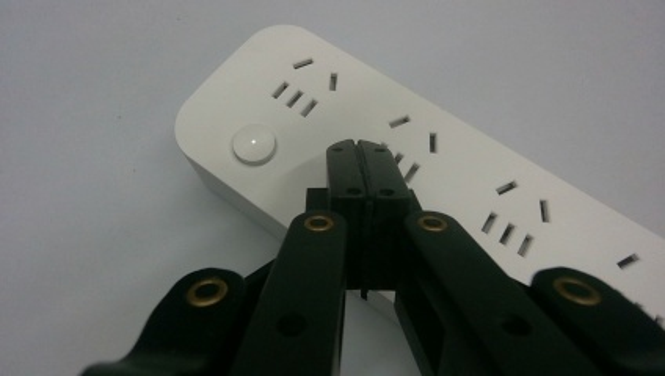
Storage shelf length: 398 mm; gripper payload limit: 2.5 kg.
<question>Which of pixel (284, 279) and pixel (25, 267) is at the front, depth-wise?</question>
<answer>pixel (284, 279)</answer>
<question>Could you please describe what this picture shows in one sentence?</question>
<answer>A black gripper with brass-coloured rings at its joints is held over a white power strip with several sets of sockets and a round button, resting on a plain pale surface.</answer>
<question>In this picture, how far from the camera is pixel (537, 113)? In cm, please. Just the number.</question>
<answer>16.0</answer>
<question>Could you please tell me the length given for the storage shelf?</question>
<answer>The storage shelf is given as 398 mm long.</answer>
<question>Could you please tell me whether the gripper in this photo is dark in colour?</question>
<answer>Yes, it is.</answer>
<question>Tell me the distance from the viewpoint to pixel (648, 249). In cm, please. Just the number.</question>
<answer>10.7</answer>
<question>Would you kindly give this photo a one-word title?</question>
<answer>Outlets</answer>
